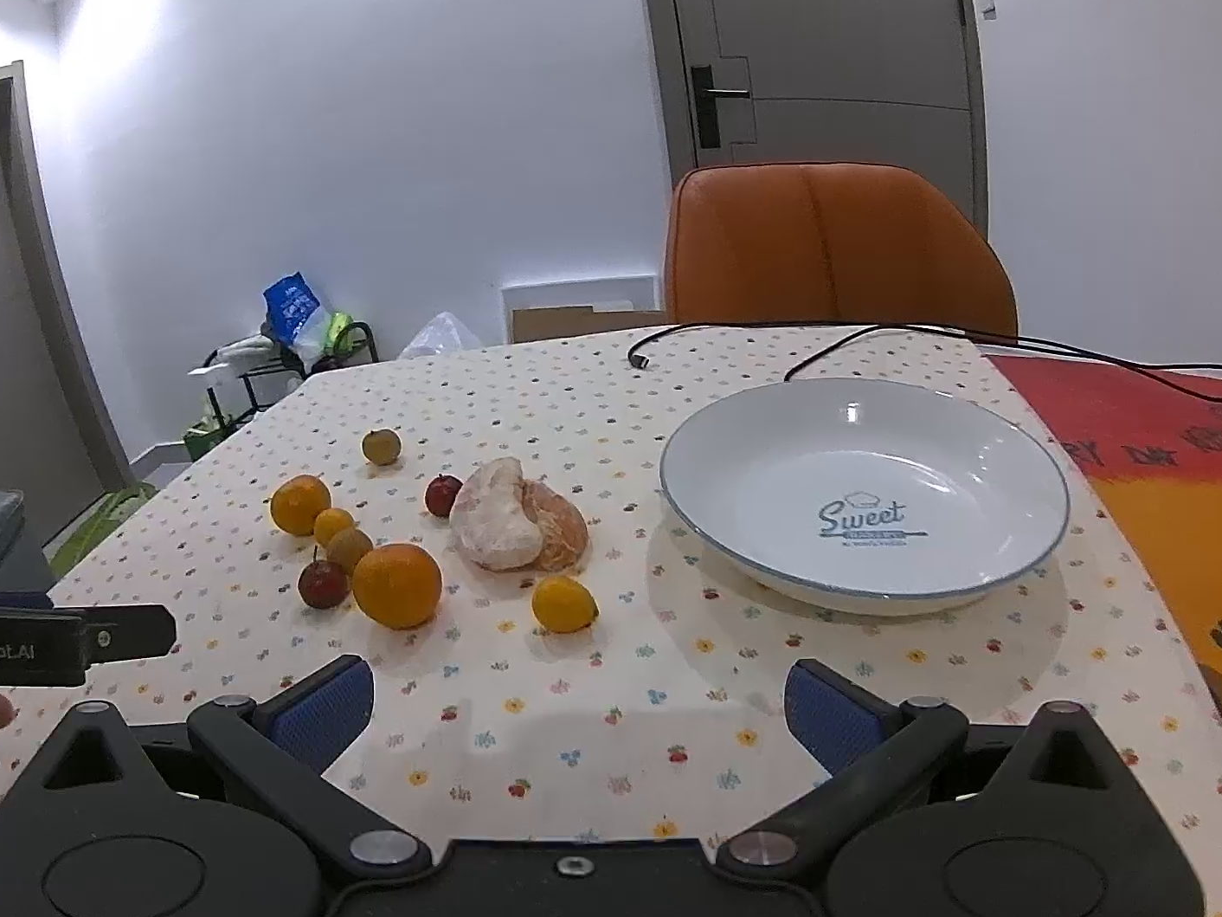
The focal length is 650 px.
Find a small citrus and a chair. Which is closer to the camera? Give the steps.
Small citrus: at (563, 604), depth ≈ 27.0 cm
Chair: at (834, 252), depth ≈ 71.4 cm
Compare the depths: 27.0 < 71.4
Closer to the camera: small citrus
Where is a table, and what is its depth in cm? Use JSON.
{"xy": [644, 741], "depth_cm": 22.3}
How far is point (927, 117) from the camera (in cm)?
130.5
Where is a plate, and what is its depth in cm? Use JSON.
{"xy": [932, 549], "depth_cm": 27.9}
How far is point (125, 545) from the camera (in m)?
0.411
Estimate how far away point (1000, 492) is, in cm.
28.8
